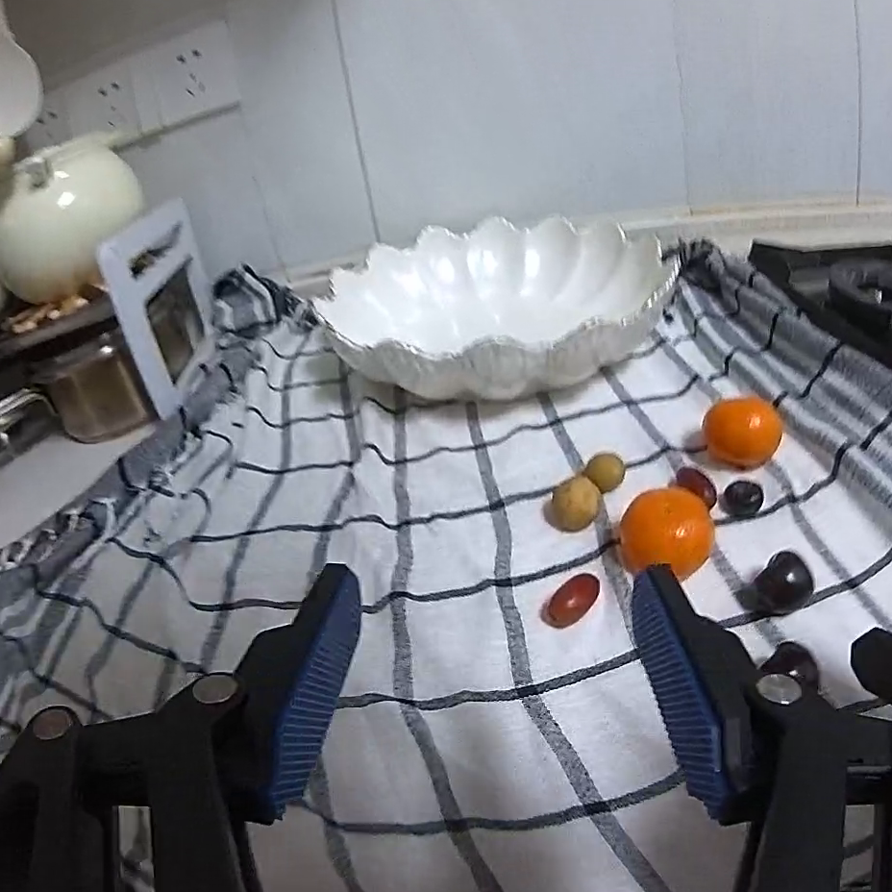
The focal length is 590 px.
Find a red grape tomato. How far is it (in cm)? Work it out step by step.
Position in the image: (572, 600)
Endpoints: (548, 625), (596, 576)
Apparent span = √((596 − 548)² + (625 − 576)²) = 69 px
Actual span ≈ 3.1 cm
Distance from the camera = focal length × actual span ÷ apparent span = 590 × 3.1 ÷ 69 = 26.5 cm
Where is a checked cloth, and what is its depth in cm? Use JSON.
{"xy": [407, 636], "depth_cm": 25.4}
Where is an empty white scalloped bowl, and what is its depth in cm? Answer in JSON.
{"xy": [493, 319], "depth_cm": 51.7}
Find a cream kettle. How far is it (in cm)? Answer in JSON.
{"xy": [65, 223], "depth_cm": 36.5}
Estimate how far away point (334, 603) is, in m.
0.10
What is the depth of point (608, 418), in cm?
37.8
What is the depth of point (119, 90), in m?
0.43
